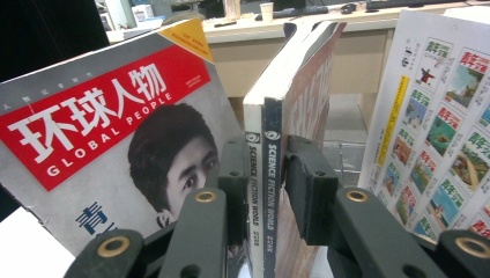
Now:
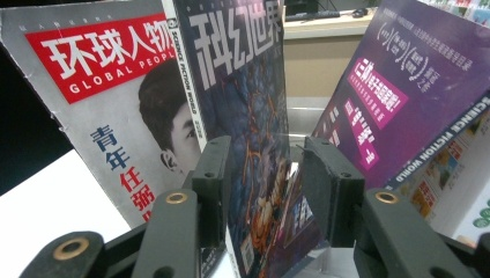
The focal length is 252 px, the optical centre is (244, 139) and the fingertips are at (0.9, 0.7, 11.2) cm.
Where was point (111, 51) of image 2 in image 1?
[94, 114]
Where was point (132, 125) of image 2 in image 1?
[123, 194]
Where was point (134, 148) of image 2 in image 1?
[127, 220]
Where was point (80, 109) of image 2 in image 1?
[61, 193]
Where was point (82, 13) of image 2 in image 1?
[57, 77]
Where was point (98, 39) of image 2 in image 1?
[78, 104]
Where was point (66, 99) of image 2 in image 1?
[44, 186]
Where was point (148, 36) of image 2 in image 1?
[135, 85]
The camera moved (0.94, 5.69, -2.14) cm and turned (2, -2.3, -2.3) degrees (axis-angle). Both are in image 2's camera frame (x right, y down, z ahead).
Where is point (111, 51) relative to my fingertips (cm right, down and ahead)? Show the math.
Match in image 1: (94, 114)
Lens distortion: small
Without the rotation = (94, 114) rotated by (-2, 2.3, 2.3) degrees = (109, 118)
Disparity in y = 118 - 51 = 67 px
Pixels from centre = 118 - 139 = -21 px
Depth = (focal length × move down - pixels from centre × move ahead) / disparity = (252 × 5.69 - (-21) × (-2.14)) / 67 = (1433.88 - 44.94) / 67 = 1388.94 / 67 = 20.7 cm
Right of the camera ≈ -11.1 cm
Down from the camera ≈ -7.3 cm
Offset = (right, down, depth) - fingertips = (-11.1, -7.3, 20.7) - (0.9, 0.7, 11.2) = (-12.0, -8.0, 9.5) cm
Between the fingers? no
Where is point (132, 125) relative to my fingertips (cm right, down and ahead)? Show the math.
Match in image 1: (123, 194)
Lens distortion: small
Without the rotation = (123, 194) rotated by (-2, 2.3, 2.3) degrees = (132, 198)
Disparity in y = 198 - 125 = 73 px
Pixels from centre = 198 - 139 = 59 px
Depth = (focal length × move down - pixels from centre × move ahead) / disparity = (252 × 5.69 - 59 × (-2.14)) / 73 = (1433.88 - (-126.26)) / 73 = 1560.14 / 73 = 21.4 cm
Right of the camera = (x - centre x) × depth / focal length = (132 - 244) × 21.4 / 252 = -9.5 cm
Down from the camera = (y - centre y) × depth / focal length = (125 - 139) × 21.4 / 252 = -1.2 cm
Offset = (right, down, depth) - fingertips = (-9.5, -1.2, 21.4) - (0.9, 0.7, 11.2) = (-10.4, -1.9, 10.2) cm
Between the fingers? no
